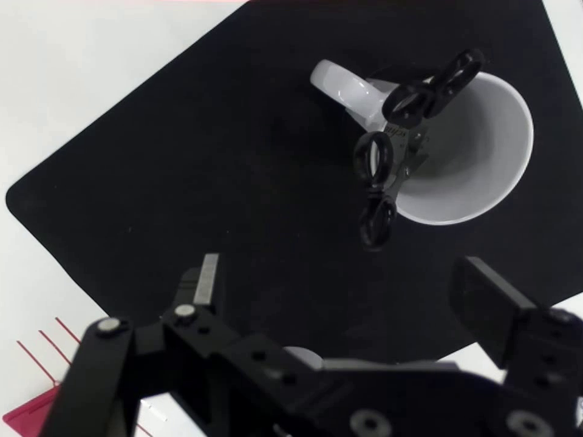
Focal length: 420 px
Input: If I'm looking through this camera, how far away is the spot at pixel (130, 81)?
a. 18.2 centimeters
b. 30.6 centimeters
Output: b. 30.6 centimeters
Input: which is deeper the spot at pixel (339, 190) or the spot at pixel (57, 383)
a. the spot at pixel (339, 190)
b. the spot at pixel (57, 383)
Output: b. the spot at pixel (57, 383)
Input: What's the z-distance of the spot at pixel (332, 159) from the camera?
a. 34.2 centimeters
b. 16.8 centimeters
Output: a. 34.2 centimeters
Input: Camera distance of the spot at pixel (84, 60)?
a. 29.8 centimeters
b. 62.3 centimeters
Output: a. 29.8 centimeters
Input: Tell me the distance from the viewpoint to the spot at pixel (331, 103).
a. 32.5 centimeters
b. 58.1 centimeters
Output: a. 32.5 centimeters
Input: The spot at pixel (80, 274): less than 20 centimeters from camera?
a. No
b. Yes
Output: a. No
